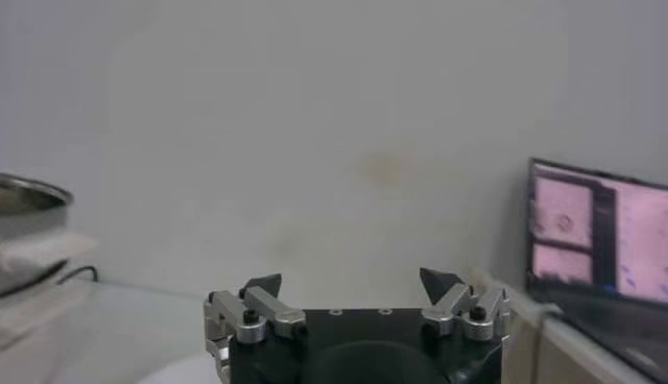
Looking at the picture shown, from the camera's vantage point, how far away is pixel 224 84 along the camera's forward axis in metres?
0.65

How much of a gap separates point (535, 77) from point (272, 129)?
530 mm

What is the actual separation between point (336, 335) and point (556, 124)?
734 mm

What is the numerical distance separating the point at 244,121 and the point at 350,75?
22.0 centimetres

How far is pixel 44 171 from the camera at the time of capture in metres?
0.65

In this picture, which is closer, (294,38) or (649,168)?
(294,38)

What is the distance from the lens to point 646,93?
2.275ft

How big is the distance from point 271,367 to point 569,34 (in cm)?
82.2

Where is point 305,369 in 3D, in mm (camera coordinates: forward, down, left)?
(127, 63, 12)

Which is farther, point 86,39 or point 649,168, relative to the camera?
point 649,168

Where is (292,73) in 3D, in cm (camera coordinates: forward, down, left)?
(65.3, -23.7, 8.4)

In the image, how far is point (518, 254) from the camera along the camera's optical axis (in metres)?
0.72

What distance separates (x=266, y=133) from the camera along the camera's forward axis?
66.1 centimetres

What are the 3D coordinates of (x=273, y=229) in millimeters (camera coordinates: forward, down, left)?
(678, 60, 123)

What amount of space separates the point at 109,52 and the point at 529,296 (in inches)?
34.74

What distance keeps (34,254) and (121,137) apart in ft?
1.37

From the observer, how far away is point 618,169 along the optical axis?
71.0 centimetres

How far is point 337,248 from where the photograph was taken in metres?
0.69

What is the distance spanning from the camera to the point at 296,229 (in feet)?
2.23

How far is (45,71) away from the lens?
2.074 feet
